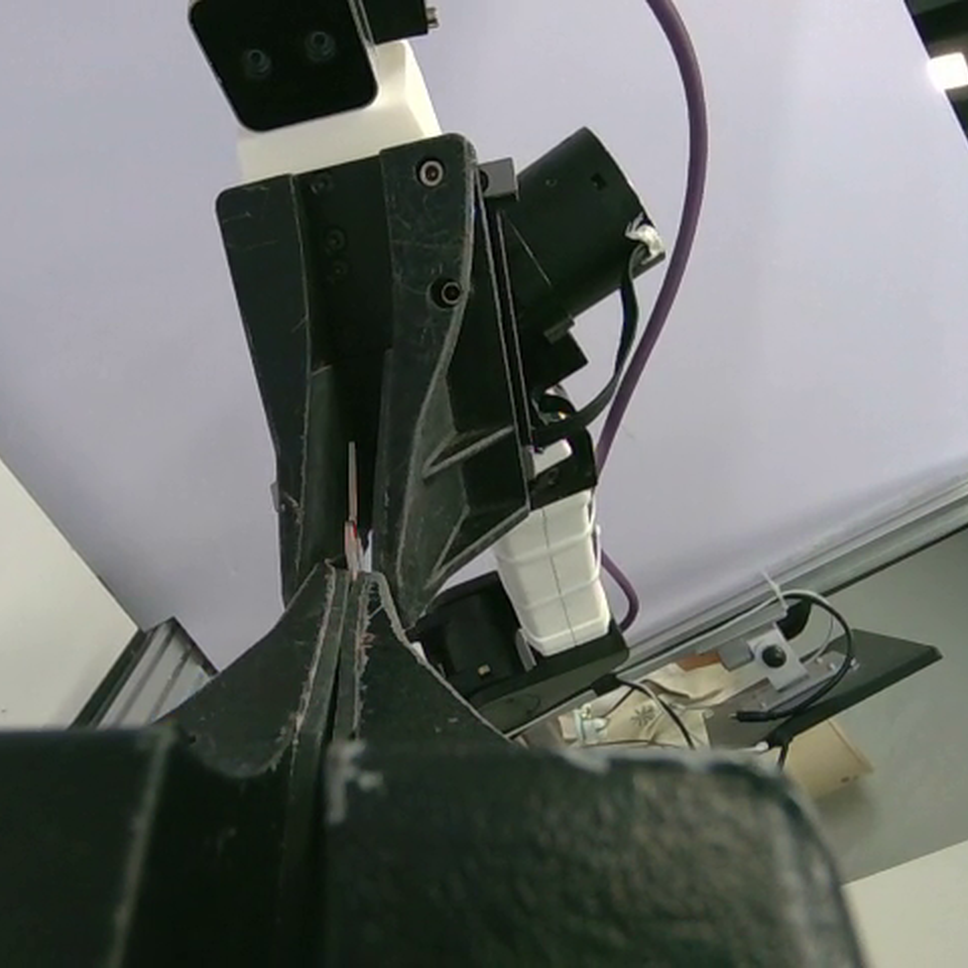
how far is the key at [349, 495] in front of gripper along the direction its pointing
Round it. 3 centimetres
